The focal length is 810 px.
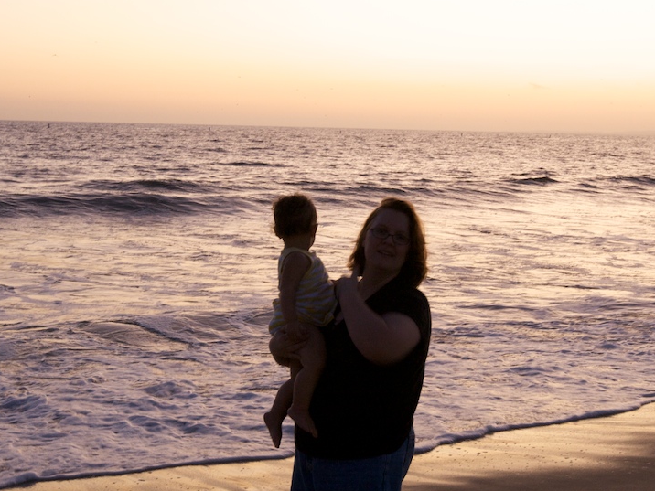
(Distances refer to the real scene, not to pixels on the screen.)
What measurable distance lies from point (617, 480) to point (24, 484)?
348cm

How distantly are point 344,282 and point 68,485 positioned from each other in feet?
10.3

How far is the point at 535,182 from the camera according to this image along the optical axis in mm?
38617

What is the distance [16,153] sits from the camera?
162 ft

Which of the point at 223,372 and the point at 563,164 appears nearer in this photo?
the point at 223,372

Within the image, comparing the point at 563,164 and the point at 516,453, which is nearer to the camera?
the point at 516,453

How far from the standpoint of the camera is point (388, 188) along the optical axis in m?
32.8

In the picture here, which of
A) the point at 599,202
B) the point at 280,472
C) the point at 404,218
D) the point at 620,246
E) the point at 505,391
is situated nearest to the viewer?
the point at 404,218

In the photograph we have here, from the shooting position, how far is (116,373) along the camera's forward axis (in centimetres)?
720

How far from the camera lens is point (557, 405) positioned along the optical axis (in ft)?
21.0

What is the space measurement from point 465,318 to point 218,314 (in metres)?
2.93

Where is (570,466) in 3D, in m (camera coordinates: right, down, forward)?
(1.52, 1.39, 5.02)

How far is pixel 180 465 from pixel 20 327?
4.43 metres

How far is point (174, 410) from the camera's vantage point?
6.22 meters

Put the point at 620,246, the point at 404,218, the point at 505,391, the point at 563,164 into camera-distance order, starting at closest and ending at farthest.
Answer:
1. the point at 404,218
2. the point at 505,391
3. the point at 620,246
4. the point at 563,164

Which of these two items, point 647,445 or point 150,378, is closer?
point 647,445

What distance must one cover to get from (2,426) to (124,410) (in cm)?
85

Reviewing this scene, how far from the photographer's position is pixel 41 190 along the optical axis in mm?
27089

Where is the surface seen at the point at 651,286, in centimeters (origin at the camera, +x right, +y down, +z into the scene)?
(479, 61, 1186)

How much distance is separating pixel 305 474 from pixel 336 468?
0.15 meters

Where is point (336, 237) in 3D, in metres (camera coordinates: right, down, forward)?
(0.20, -0.18, 18.34)

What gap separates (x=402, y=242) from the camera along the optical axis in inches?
98.6

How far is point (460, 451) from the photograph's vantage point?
5.39 meters
